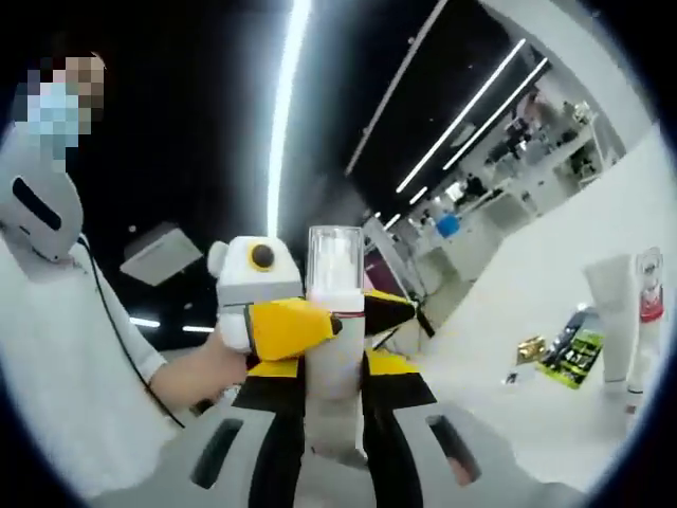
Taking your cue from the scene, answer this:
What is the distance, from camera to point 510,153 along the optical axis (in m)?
3.165

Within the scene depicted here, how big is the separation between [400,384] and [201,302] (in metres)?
5.009

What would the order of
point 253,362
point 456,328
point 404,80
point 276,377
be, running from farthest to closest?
point 404,80
point 456,328
point 253,362
point 276,377

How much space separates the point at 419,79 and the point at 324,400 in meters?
3.940

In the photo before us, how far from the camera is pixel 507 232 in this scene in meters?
1.653

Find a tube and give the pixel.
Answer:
(614, 318)

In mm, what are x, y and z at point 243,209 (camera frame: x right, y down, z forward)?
(-1227, -637, 2836)

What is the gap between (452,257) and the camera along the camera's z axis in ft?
9.195

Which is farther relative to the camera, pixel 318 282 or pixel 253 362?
pixel 253 362

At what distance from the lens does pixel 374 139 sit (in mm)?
3501

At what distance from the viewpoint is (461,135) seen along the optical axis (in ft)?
12.506

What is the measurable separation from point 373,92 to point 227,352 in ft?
10.444

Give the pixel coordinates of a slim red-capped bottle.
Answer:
[645,307]

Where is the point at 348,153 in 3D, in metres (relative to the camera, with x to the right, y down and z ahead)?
(0.228, -1.619, 3.307)

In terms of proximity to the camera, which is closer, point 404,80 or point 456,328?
point 456,328

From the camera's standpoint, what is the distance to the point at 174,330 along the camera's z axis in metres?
3.936

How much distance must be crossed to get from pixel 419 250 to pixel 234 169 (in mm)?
2963

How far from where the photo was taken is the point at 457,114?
3315mm

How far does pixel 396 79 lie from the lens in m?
2.100
